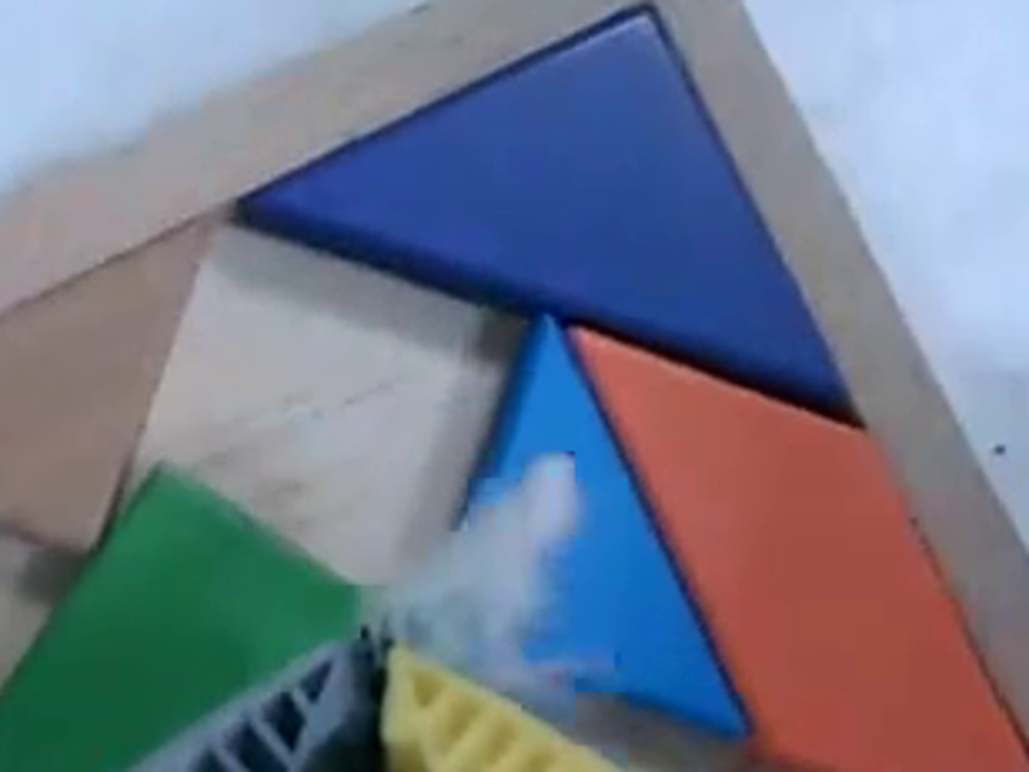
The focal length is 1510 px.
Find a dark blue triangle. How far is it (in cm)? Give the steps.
Location: (552, 192)
Edges: (541, 315), (635, 11)
Apparent size = √((635 − 541)² + (315 − 11)²) = 318 px
True size ≈ 3.5 cm
Distance = focal length × true size ÷ apparent size = 1510 × 3.5 ÷ 318 = 16.6 cm
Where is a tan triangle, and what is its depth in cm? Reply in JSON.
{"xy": [18, 409], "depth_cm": 15.2}
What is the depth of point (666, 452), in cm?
15.5
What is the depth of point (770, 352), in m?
0.158
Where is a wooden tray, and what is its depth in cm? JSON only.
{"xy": [152, 185], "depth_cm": 15.2}
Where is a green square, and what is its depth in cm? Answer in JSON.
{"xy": [152, 643], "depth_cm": 14.9}
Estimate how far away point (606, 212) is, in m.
0.158
